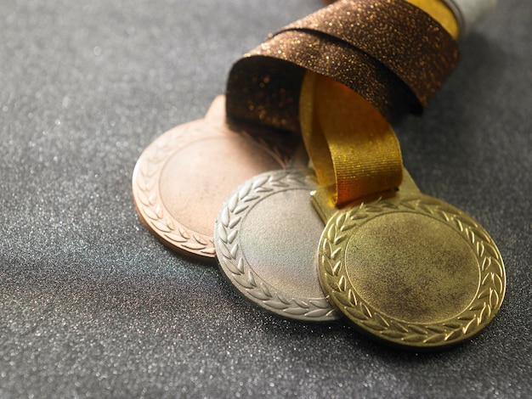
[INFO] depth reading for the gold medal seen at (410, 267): 23.2 cm.
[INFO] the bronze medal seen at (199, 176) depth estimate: 25.6 cm.
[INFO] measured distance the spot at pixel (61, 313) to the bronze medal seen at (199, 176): 5.7 cm.
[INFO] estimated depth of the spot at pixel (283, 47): 25.5 cm.
